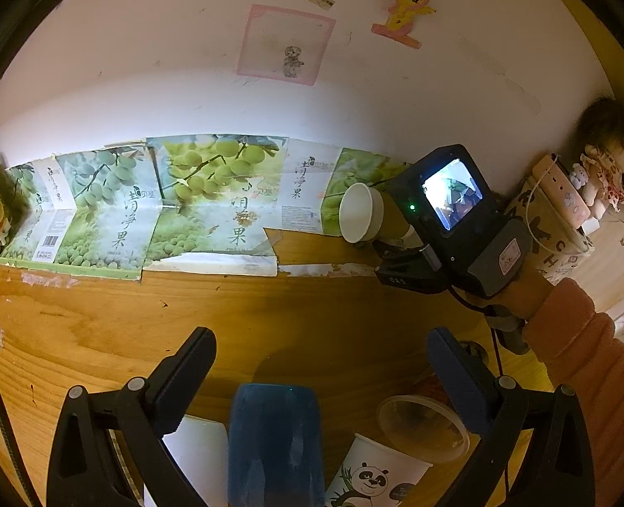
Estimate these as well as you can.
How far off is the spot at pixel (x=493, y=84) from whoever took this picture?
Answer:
18.2 cm
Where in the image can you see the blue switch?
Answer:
not in the image
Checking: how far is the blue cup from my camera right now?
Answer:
13.0 cm
